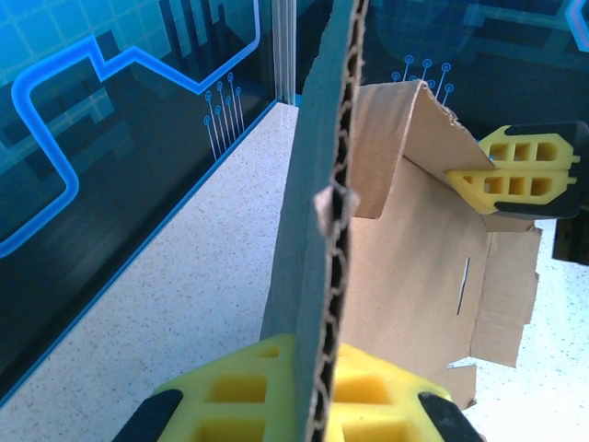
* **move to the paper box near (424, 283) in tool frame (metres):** right: 0.089 / down: 0.083 / forward: 0.141
